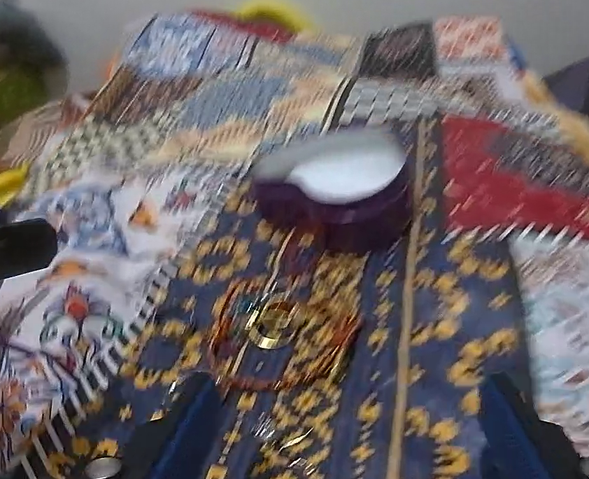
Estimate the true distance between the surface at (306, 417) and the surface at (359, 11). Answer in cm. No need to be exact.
149 cm
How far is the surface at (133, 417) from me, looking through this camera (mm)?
166 mm
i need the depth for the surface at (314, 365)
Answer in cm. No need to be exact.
18 cm
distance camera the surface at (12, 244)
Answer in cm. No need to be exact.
13 cm
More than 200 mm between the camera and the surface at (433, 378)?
nope
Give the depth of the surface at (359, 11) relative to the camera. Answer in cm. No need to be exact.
135 cm
